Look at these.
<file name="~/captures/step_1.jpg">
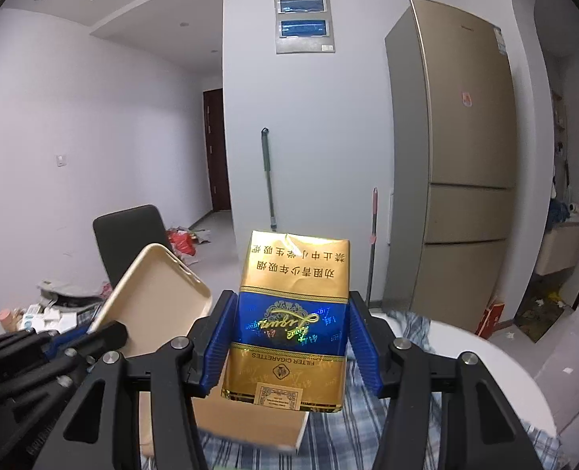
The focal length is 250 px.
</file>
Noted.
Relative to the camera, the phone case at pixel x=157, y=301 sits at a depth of 6.1 in.
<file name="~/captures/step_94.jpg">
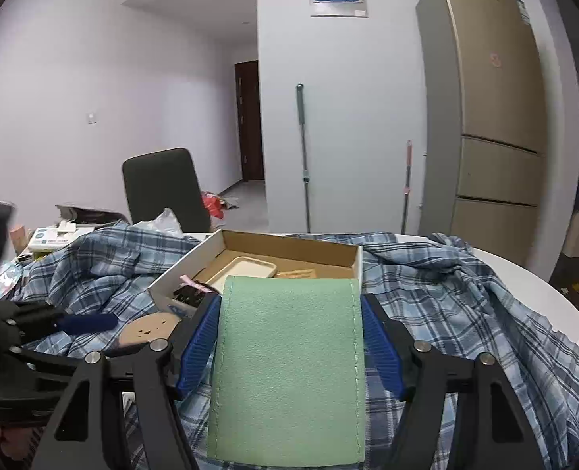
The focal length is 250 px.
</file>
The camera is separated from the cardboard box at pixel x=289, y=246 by 15.0 in.
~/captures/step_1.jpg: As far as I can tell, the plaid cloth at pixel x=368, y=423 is 10.3 in from the camera.
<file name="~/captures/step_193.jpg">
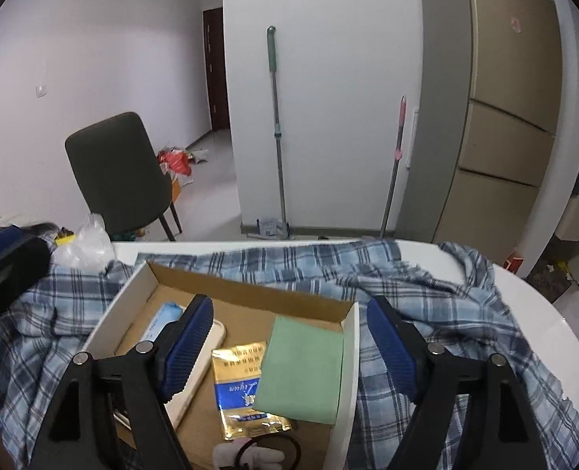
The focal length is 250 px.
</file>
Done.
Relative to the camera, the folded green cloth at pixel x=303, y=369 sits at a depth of 7.2 in.
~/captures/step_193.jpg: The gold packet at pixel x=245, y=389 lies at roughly 6.6 in from the camera.
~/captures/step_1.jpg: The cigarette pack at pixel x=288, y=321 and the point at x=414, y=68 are 42.7 in apart.
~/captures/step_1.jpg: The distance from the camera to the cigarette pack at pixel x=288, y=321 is 4.0 in.
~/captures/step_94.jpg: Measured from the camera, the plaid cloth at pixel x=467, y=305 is 8.9 in away.
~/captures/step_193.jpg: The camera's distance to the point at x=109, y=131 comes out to 25.4 in.
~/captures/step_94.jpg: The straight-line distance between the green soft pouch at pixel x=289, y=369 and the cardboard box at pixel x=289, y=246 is 11.5 in.
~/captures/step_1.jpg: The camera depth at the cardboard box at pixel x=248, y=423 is 10.7 in.
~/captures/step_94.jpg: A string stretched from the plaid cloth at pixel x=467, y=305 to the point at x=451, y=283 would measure 2.4 in.
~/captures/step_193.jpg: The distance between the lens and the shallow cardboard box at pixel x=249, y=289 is 9.2 in.
